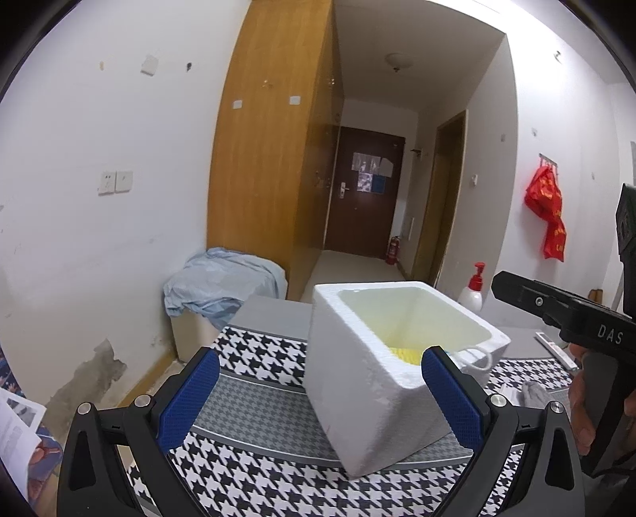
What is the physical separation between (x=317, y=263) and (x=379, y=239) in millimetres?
1248

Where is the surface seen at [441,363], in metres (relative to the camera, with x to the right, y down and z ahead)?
(0.052, 0.037, 0.091)

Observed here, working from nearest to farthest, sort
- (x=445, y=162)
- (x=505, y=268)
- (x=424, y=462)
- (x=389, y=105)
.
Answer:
1. (x=424, y=462)
2. (x=505, y=268)
3. (x=445, y=162)
4. (x=389, y=105)

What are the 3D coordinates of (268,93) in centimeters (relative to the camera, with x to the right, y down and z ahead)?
(-30.3, -109.5, 113.5)

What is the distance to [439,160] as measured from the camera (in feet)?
7.79

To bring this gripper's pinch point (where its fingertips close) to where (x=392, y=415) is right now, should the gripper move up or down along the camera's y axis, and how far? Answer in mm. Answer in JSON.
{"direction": "down", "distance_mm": 67}

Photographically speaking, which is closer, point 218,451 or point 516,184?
point 218,451

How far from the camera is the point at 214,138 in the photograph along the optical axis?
1257 mm

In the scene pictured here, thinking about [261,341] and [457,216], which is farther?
[457,216]

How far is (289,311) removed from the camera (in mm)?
548

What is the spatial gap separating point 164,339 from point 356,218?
3.31 m

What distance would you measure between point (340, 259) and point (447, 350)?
10.991ft

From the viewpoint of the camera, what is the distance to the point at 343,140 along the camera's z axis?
341.7 cm

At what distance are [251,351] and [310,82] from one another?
1.44 meters

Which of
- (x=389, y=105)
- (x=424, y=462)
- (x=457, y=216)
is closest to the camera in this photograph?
(x=424, y=462)

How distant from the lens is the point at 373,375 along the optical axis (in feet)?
0.57

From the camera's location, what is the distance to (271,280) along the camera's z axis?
4.413 feet

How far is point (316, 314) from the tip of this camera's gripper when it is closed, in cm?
15.0

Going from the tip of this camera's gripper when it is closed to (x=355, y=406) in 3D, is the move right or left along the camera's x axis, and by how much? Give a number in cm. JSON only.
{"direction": "right", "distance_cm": 3.3}

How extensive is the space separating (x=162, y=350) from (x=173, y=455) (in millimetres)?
1196

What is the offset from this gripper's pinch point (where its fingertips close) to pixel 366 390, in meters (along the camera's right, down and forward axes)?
(0.038, 0.057, 0.050)

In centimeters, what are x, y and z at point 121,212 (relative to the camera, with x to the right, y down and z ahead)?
(-80.2, -26.2, 72.2)

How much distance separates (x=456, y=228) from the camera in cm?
185.1

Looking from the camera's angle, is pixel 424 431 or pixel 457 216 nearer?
pixel 424 431

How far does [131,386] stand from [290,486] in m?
1.15

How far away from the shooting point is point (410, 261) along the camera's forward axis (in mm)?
3097

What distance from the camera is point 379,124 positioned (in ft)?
10.68
